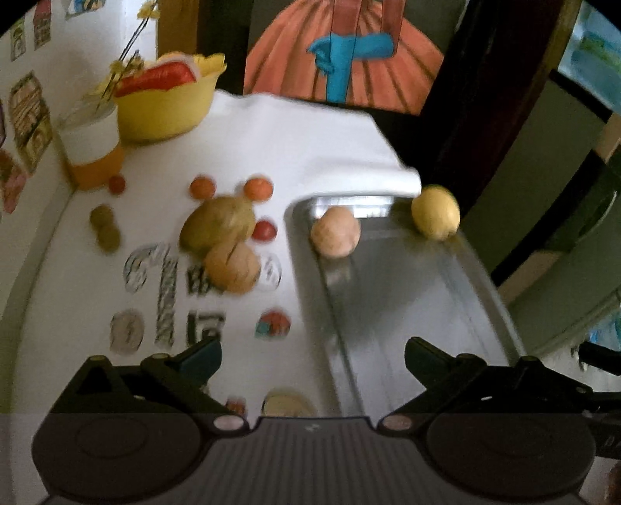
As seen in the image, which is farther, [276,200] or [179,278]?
[276,200]

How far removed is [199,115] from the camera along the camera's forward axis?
1.186 feet

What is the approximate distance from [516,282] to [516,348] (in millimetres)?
709

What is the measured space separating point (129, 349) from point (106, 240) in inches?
4.51

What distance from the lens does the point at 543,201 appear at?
56.1 cm

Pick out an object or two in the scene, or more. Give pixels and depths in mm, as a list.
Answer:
- big greenish fruit [217, 225]: 229 mm
- yellow bowl [167, 105]: 294 mm
- white counter [271, 148]: 390 mm

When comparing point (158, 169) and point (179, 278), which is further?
point (158, 169)

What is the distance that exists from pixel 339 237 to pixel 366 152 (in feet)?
0.805

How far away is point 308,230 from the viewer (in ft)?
0.958

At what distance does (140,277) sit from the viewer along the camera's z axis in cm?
23.2

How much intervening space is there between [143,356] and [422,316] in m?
0.252

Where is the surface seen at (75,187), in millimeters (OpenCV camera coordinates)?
(-320, -110, 277)

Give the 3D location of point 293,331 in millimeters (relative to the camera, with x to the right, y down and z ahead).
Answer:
(-16, 51, 234)

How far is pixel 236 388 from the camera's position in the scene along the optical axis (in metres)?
0.196

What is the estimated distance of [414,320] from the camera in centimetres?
25.8

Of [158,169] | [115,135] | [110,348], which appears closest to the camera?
[110,348]

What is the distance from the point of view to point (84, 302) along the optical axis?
0.665ft

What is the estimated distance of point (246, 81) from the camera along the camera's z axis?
25.93 inches
